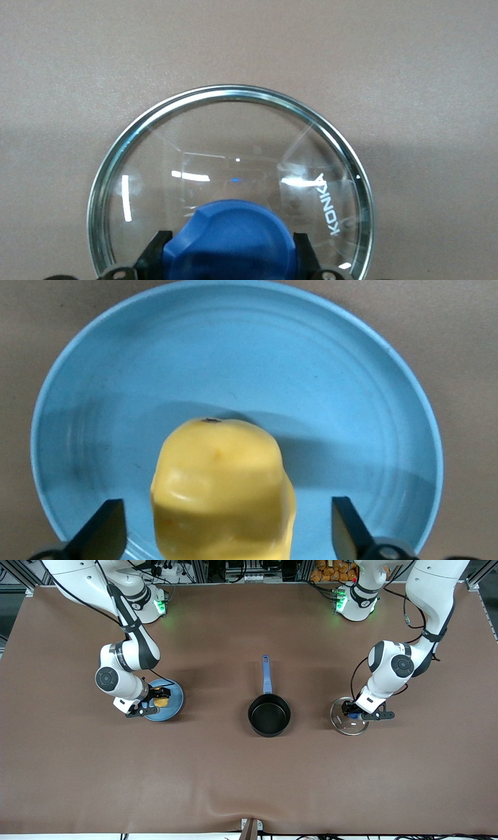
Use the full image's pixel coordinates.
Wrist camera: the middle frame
The gap from the gripper tips to the plate at 324,371 is around 3 inches.
From where the picture was taken, the potato at 224,511 is about 6 inches away.
